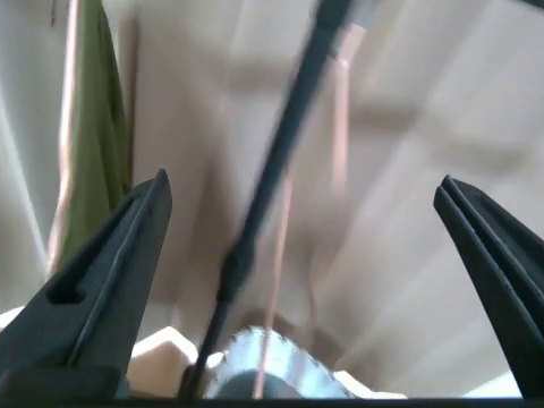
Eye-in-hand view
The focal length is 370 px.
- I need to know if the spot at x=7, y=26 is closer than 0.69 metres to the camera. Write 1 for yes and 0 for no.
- 1
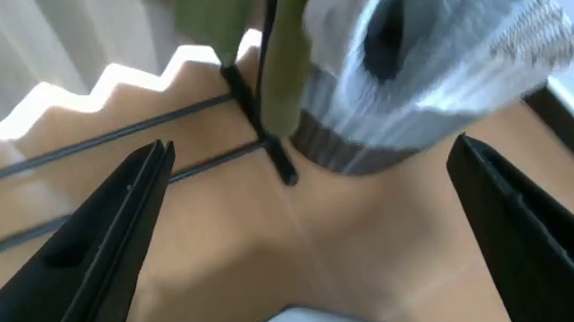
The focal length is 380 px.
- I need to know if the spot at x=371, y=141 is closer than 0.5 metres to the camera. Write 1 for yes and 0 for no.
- 0
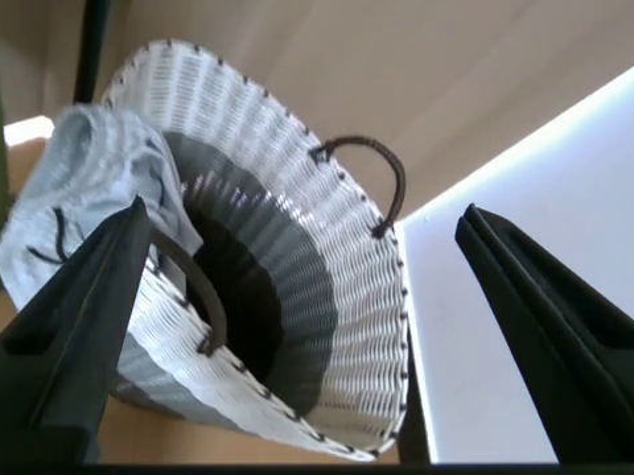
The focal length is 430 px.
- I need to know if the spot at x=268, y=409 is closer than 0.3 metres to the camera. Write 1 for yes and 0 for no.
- 0
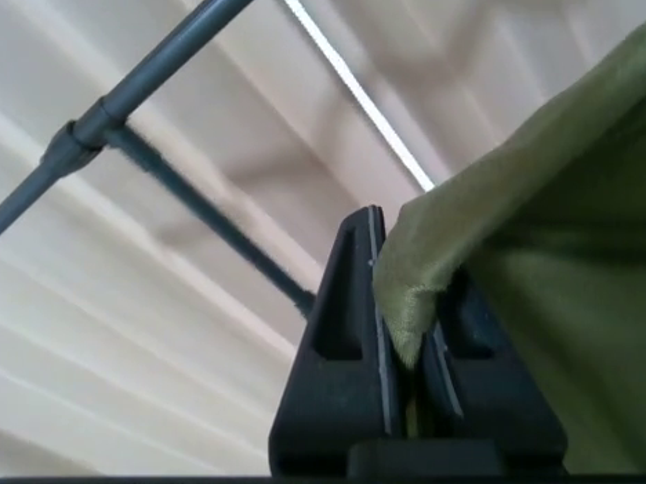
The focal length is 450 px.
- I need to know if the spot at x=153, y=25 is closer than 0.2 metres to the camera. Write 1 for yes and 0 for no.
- 0
